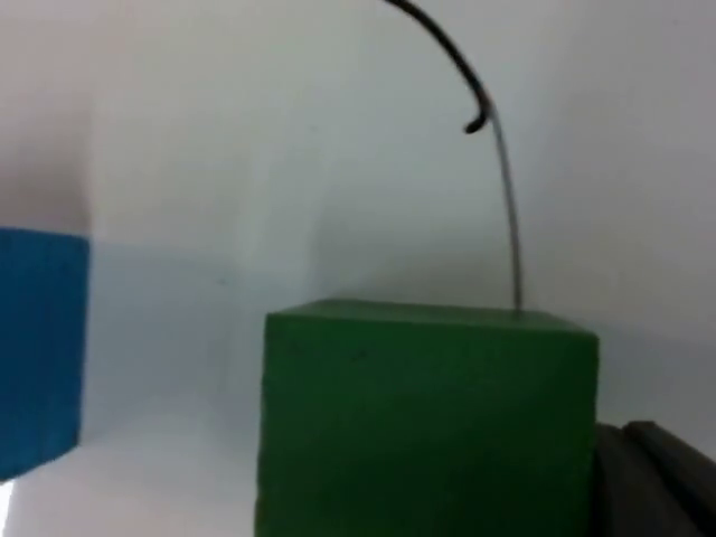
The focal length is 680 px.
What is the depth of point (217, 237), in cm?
16.1
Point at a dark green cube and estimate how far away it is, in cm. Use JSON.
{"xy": [416, 420], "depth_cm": 10.1}
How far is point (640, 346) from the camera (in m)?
0.15
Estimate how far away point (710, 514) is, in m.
0.09
